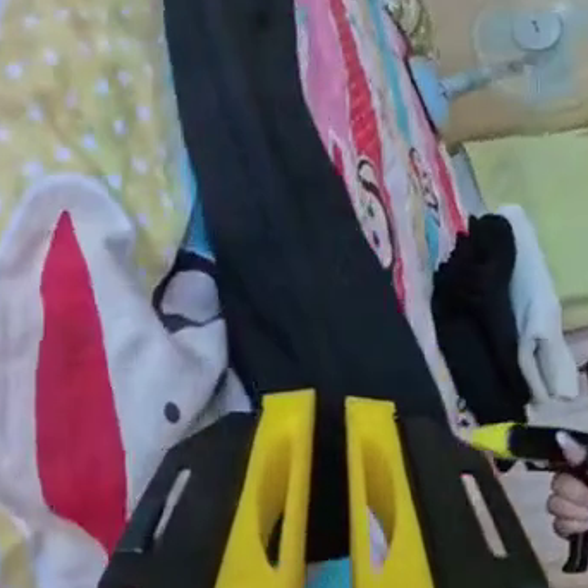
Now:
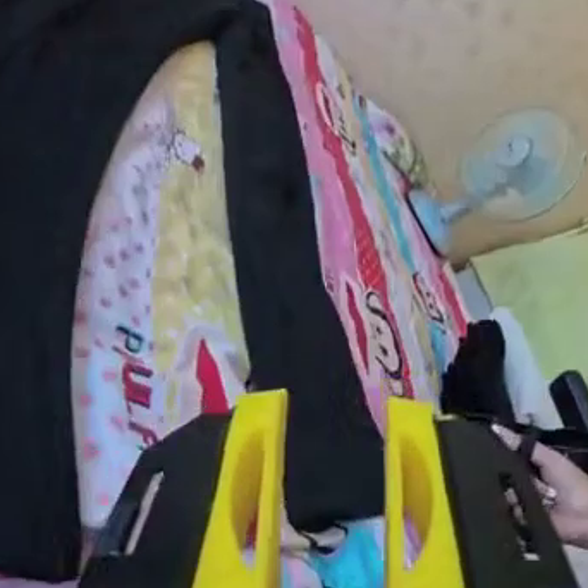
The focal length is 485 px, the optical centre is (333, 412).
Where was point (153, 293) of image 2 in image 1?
out of view
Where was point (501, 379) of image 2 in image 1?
[507, 292]
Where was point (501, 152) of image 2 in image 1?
[524, 27]
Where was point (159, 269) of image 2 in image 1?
out of view
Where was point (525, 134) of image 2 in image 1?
[556, 13]
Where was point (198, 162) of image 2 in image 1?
out of view
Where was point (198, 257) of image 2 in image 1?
[85, 66]
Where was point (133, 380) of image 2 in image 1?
out of view
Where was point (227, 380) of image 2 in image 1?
[111, 302]
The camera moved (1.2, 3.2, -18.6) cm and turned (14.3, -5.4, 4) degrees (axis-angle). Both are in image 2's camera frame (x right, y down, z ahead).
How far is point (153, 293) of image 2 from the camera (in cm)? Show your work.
Same point in image 1: out of view, so can't triangulate
Depth by eye ≈ 34.4 cm
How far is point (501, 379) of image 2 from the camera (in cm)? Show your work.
Same point in image 1: (507, 292)
Lens distortion: too large to triangulate
Depth by eye ≈ 93.5 cm
